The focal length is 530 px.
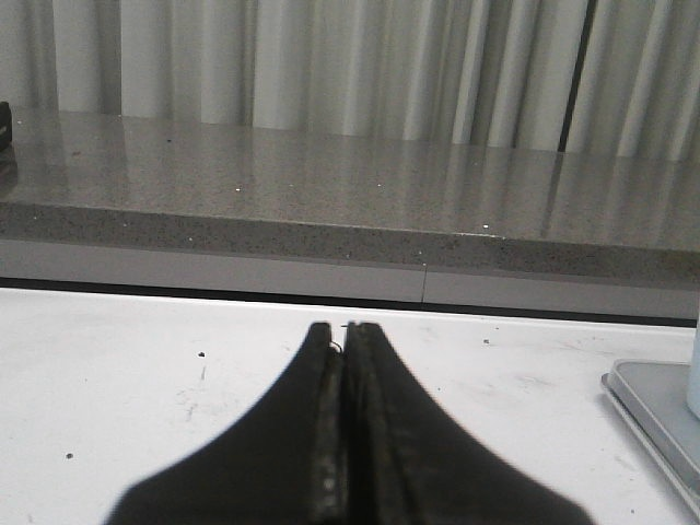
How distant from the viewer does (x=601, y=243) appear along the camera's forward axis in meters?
0.584

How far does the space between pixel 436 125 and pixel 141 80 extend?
2.070ft

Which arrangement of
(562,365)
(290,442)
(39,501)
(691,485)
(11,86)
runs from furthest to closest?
1. (11,86)
2. (562,365)
3. (691,485)
4. (39,501)
5. (290,442)

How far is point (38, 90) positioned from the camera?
1126 mm

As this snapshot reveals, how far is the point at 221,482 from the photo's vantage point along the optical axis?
60 mm

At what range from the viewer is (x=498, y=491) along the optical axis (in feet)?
0.200

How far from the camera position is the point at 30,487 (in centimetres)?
33.2

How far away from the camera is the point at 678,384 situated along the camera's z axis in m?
0.434

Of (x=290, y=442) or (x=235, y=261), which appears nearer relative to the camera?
(x=290, y=442)

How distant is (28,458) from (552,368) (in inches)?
17.18

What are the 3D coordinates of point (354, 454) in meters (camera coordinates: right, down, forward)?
(0.001, 0.036, 0.091)

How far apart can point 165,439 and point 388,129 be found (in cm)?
91.9

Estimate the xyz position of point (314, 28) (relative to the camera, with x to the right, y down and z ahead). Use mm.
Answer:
(-76, -438, 1128)

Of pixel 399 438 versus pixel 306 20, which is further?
pixel 306 20

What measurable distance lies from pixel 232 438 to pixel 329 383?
27 millimetres

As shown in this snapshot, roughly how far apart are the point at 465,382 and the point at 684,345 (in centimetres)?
27.5

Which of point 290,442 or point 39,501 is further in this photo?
point 39,501

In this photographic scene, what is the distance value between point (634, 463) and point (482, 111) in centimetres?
91.1

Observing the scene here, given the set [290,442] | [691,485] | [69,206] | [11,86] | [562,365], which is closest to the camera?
[290,442]

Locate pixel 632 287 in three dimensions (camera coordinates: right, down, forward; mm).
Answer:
(317, 55, 608)

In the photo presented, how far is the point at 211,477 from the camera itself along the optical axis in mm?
61

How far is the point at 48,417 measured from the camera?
0.393 m

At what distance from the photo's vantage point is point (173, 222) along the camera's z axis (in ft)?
1.857
